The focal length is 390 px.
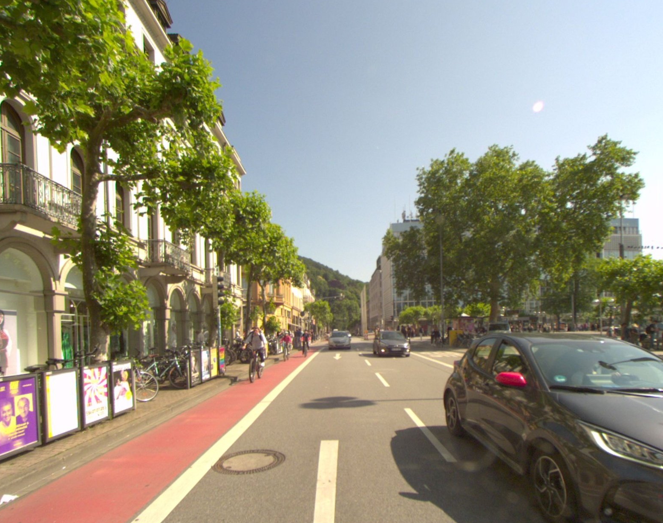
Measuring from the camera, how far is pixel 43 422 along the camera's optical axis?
15.9 feet

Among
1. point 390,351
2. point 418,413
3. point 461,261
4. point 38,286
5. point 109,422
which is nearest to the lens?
point 109,422

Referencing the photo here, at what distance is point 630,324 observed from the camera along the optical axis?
71.3ft

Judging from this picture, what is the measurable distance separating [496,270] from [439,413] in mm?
31239

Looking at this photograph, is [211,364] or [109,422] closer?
[109,422]

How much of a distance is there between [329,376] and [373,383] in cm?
174

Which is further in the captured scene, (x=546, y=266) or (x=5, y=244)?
(x=546, y=266)

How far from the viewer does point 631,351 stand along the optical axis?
20585mm

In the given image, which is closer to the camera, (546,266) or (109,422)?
(109,422)

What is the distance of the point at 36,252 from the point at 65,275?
4.13ft

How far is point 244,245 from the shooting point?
19557mm

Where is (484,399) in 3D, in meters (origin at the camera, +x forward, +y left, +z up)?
(3.96, -1.66, -1.48)

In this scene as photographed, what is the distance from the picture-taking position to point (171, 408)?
26.1 feet

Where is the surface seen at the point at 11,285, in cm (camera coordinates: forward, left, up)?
(1132, 913, -73)

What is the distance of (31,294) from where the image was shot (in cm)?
1143

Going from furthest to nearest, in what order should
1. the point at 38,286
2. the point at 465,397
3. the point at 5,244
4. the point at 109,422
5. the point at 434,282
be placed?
the point at 434,282 → the point at 38,286 → the point at 5,244 → the point at 109,422 → the point at 465,397

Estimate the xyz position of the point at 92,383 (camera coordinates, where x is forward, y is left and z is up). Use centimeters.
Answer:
(593, 377, -192)

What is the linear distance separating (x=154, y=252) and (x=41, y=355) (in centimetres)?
816

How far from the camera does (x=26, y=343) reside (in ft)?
37.6

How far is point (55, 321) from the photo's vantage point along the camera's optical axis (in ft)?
37.7

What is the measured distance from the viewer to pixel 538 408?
357 centimetres

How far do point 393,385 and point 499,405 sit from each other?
26.9ft

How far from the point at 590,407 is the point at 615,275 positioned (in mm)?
22577
